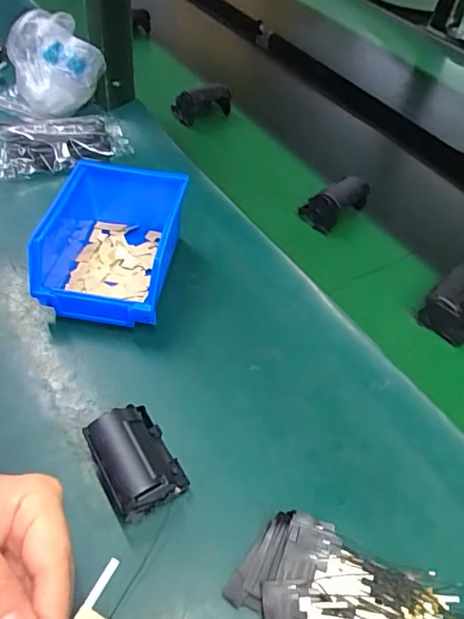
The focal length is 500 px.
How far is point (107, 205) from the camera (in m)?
0.421
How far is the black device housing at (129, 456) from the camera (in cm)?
34.8
